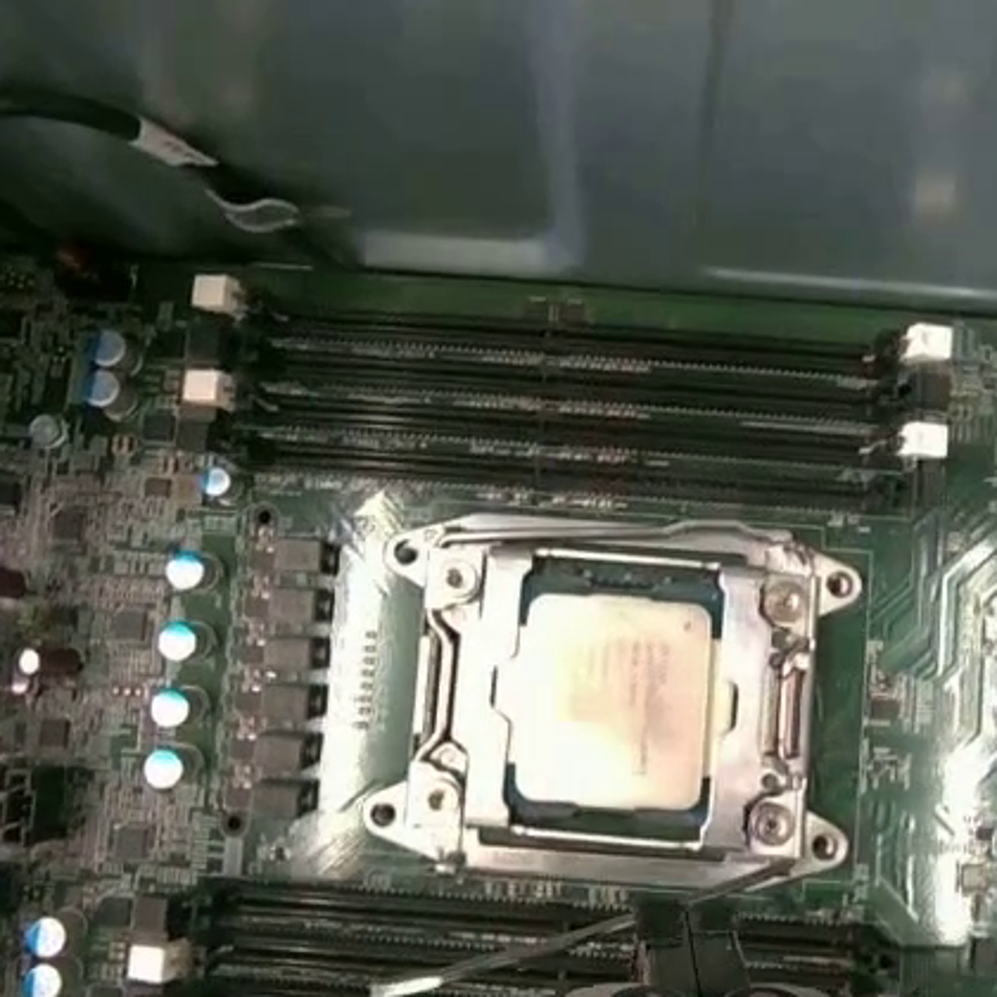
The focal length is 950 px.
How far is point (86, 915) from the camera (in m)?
0.197
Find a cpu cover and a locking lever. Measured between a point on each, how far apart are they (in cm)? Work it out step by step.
Cpu cover: at (786, 694), depth ~ 19.7 cm
Locking lever: at (516, 955), depth ~ 19.6 cm
Gap in the image plane ~ 7.8 cm
Depth gap = 19.7 - 19.6 = 0.1 cm
Straight-line distance = sqrt(gap in the image plane**2 + depth gap**2) = sqrt(7.8**2 + 0.1**2) = 7.8 cm
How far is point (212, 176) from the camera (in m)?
0.178
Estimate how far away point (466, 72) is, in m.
0.142
